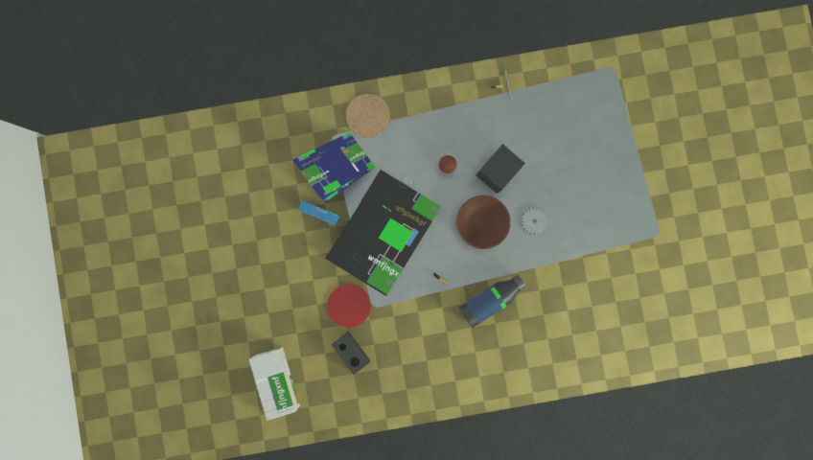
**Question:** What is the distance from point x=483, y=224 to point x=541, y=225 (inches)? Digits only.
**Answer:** 4.4

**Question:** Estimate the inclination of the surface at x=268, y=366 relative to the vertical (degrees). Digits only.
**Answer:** 90

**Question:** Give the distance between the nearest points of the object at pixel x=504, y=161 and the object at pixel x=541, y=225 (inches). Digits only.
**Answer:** 2.5

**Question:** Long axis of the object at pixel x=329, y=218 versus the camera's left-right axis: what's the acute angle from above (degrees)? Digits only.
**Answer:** 22

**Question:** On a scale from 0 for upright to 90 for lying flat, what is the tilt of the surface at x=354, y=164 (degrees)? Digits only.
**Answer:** 53

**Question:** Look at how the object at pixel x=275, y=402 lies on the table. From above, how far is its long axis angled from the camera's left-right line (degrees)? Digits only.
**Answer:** 73

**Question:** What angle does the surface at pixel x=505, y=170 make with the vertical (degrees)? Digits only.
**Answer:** 90

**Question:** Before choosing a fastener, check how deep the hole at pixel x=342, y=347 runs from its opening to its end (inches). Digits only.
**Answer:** 0.8

